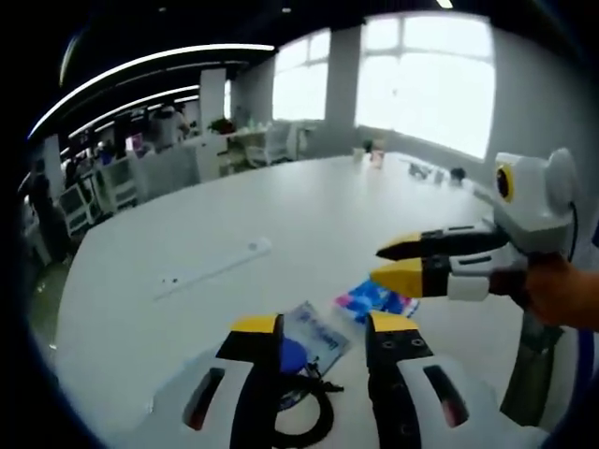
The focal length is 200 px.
[INFO] depth reading for point (x=307, y=242): 471 mm
[INFO] the long white strip at pixel (x=213, y=269)/the white table at pixel (x=309, y=206) closer to camera: the long white strip
[INFO] camera-to-point (x=326, y=291) distance: 352 mm
[INFO] point (x=313, y=153) range from camera: 3166 mm
[INFO] depth reading for point (x=410, y=345): 69 mm
